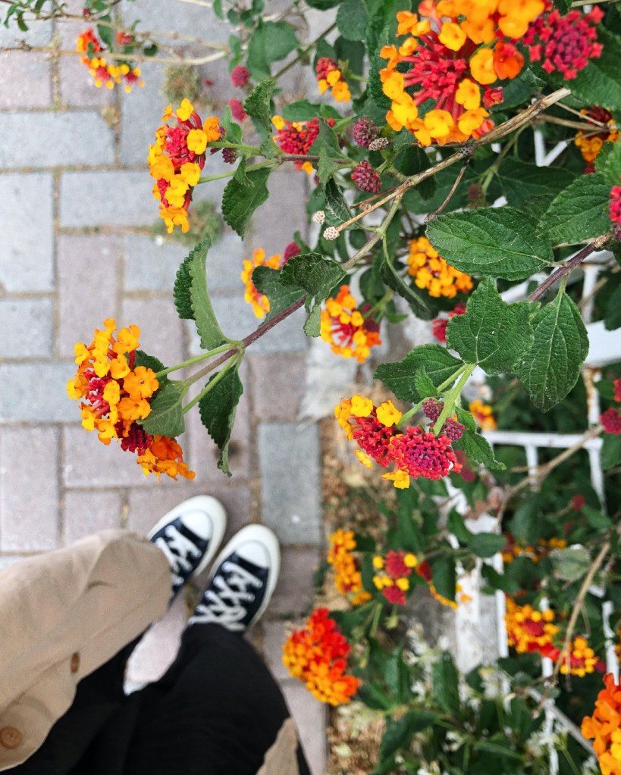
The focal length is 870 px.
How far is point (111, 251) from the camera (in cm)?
137.1
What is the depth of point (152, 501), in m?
1.38
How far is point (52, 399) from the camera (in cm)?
136.3
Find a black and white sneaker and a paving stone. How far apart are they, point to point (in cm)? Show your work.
Black and white sneaker: at (241, 580), depth ~ 132.0 cm
Paving stone: at (86, 285), depth ~ 137.2 cm
Gap in the image plane ~ 51.8 cm
Depth gap = 137.2 - 132.0 = 5.2 cm
Distance = sqrt(gap in the image plane**2 + depth gap**2) = sqrt(51.8**2 + 5.2**2) = 52.1 cm
